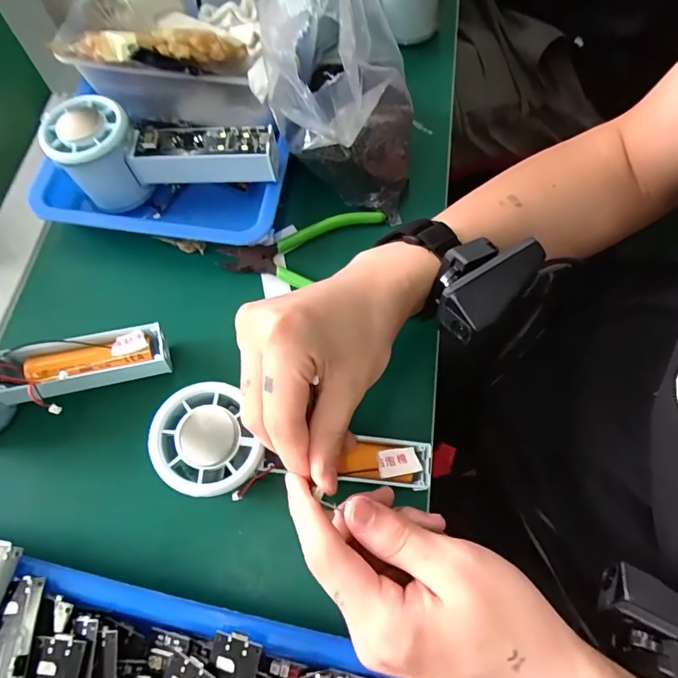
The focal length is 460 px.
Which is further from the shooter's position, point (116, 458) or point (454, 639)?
point (116, 458)

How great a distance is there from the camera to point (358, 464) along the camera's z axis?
0.27m

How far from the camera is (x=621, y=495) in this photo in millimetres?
303

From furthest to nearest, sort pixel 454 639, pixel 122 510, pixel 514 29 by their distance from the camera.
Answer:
1. pixel 514 29
2. pixel 122 510
3. pixel 454 639

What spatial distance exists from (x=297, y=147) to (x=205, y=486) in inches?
9.31

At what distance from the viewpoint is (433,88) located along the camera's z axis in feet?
1.42

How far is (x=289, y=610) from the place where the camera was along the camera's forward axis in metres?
0.26

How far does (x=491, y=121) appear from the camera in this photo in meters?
0.64

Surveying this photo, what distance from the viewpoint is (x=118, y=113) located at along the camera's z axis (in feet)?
1.03

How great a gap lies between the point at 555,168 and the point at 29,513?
40.1 cm

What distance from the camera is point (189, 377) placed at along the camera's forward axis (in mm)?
308

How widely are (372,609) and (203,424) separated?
0.12m

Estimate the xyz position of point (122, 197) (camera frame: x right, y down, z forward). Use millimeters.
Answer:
(-160, -105, 343)

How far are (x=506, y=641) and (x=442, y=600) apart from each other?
0.097ft

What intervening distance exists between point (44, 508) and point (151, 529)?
6.4 cm

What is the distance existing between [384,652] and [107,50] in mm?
392

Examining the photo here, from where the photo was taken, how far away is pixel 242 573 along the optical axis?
271 millimetres

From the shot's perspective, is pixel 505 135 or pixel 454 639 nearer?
pixel 454 639

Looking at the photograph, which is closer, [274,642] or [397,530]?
[397,530]

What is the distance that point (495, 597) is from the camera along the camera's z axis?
0.642ft

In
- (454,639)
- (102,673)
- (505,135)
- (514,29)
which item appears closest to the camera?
(454,639)

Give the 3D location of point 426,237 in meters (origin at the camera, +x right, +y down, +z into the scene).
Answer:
(0.051, -0.060, 0.273)

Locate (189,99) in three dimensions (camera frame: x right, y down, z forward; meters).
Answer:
(-0.113, -0.180, 0.349)
